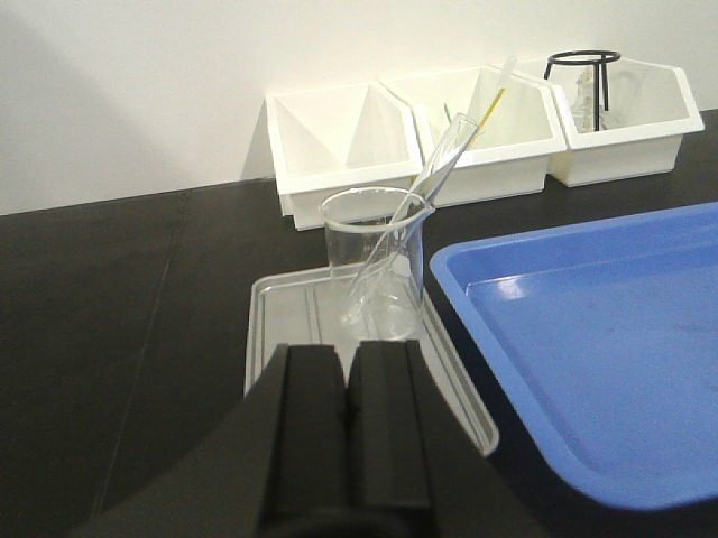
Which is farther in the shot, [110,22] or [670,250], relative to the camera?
[110,22]

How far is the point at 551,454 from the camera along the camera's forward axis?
271 mm

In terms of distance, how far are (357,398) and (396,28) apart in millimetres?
715

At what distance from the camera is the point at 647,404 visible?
0.33 metres

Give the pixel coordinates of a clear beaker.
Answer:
[376,269]

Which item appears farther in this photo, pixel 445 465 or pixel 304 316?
pixel 304 316

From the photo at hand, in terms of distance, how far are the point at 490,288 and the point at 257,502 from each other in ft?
1.36

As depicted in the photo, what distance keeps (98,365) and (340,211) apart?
0.722 feet

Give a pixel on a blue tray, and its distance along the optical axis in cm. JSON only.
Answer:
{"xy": [583, 336], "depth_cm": 39.4}

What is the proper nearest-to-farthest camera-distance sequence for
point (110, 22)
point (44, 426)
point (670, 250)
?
point (44, 426), point (670, 250), point (110, 22)

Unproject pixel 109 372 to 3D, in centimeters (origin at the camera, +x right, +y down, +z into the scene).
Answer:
(-17.5, 9.6, 41.8)

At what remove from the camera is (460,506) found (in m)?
0.07

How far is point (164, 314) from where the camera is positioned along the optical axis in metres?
0.49

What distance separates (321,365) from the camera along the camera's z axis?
0.11 m

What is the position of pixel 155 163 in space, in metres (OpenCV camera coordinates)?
(-0.258, -0.112, 0.763)

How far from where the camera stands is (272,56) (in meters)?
0.73

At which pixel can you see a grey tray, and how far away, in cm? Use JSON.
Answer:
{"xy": [281, 324], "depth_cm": 44.7}

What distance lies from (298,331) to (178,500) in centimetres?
37.2

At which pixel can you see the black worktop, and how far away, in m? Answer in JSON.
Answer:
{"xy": [112, 336], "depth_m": 0.462}

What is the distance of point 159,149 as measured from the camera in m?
0.76

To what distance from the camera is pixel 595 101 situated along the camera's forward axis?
64.3cm
